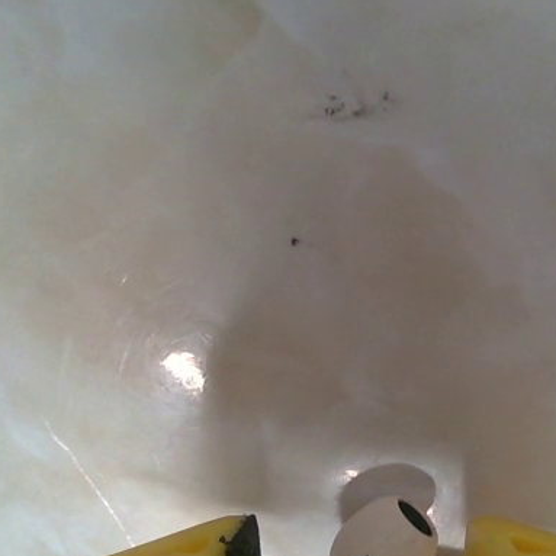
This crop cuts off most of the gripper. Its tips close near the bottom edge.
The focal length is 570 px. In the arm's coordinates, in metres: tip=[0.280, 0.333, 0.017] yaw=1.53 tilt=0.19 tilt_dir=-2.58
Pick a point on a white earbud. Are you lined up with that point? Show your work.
White earbud: pixel (383, 548)
Where the gripper would land: (361, 544)
Error right in the image ≈ 0.003 m
Error up in the image ≈ 0.001 m
Image right, in the arm's axes = (cos(yaw), sin(yaw)) = (cos(1.53), sin(1.53)) = (0.041, 0.999)
Image up, in the arm's axes = (-sin(yaw), cos(yaw)) = (-0.999, 0.041)
Move = error right · image right + error up · image up = 0.003 · (0.041, 0.999) + 0.001 · (-0.999, 0.041) = (-0.001, 0.003) m
Goal = tip + move = (0.280, 0.333) + (-0.001, 0.003) = (0.279, 0.336) m
Distance to move = √((-0.001)² + 0.003²) = 0.003 m
Lined up (within 0.02 m)? 0.003 < 0.02, so yes
